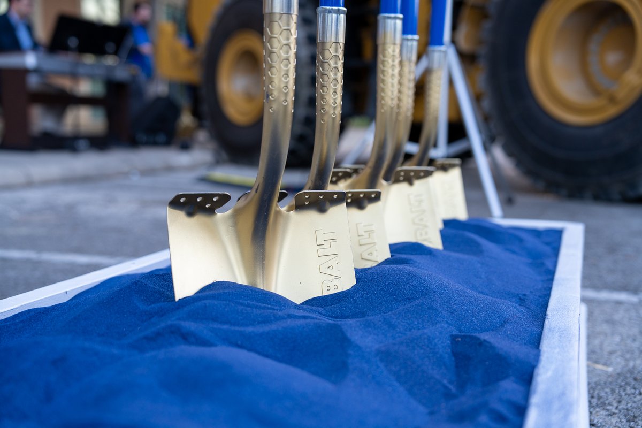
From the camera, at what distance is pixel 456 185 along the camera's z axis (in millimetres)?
1843

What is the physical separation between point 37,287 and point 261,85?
280cm

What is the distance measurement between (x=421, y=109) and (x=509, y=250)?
2.41 meters

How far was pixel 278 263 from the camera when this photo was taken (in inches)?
40.8

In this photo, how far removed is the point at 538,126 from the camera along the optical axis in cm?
303

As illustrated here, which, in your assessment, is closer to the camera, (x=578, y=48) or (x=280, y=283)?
(x=280, y=283)

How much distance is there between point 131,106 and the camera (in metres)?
6.11

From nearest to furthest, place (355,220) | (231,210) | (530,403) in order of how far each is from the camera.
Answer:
(530,403)
(231,210)
(355,220)

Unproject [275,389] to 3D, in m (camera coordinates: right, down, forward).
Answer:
(-0.05, 0.20, 0.67)

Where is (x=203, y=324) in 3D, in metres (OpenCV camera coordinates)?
(-0.16, 0.15, 0.82)

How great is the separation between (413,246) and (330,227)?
0.97 ft

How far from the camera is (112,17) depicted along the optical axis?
9.20 meters

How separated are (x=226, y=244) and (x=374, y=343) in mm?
321

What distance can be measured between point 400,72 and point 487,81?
173cm

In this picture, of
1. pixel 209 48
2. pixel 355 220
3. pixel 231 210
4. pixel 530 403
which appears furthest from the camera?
pixel 209 48

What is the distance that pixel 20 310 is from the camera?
96 centimetres

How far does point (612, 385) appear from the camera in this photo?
118cm

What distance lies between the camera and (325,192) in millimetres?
1059

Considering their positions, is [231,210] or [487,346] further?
[231,210]

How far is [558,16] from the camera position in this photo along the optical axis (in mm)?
2941

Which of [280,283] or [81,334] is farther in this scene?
[280,283]

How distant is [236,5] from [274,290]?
3.49 meters

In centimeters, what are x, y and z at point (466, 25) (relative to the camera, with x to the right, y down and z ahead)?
(80, -104, 334)
